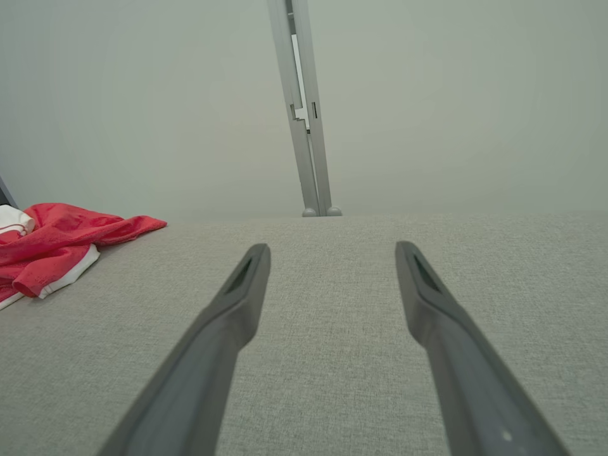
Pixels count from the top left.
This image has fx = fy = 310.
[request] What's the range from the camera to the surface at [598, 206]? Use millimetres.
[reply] about 651 millimetres
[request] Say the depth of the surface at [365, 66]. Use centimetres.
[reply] about 63.8 centimetres
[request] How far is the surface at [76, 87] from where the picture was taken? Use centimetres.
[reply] about 80.8 centimetres
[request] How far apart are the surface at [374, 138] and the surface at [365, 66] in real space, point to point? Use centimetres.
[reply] about 15.0 centimetres
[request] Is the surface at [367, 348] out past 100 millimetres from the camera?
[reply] yep
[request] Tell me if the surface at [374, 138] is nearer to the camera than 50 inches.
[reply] yep
